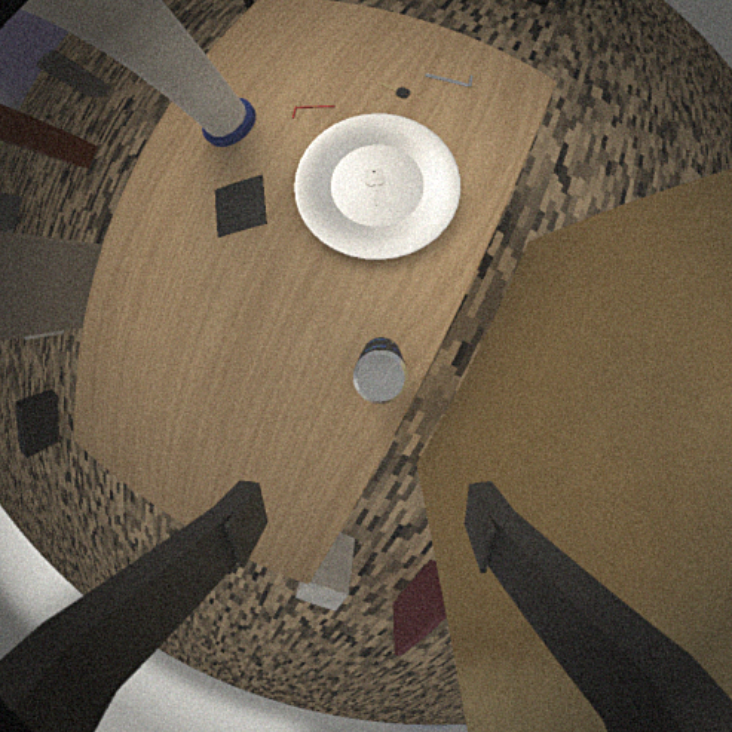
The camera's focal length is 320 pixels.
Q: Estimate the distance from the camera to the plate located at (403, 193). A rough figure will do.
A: roughly 38 centimetres
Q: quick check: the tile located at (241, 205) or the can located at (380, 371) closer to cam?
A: the can
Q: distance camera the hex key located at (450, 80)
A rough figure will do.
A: roughly 34 centimetres
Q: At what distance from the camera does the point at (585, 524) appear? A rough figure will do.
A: roughly 37 centimetres
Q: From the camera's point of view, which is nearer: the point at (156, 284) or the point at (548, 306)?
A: the point at (156, 284)
